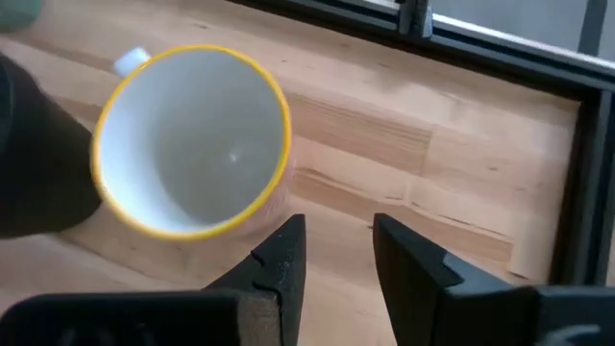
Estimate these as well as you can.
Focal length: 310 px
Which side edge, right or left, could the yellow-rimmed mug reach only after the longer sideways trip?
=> right
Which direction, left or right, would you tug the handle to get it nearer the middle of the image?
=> right
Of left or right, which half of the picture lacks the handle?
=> right
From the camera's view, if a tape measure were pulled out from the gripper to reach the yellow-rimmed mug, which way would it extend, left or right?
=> left
